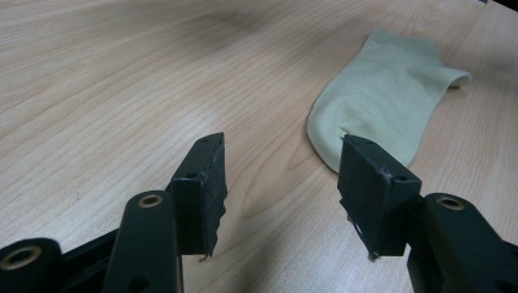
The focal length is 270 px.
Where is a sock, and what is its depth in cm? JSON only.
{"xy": [376, 103], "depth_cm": 18.5}
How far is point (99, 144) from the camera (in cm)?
13.7
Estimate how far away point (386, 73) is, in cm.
21.5
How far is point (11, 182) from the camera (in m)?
0.118
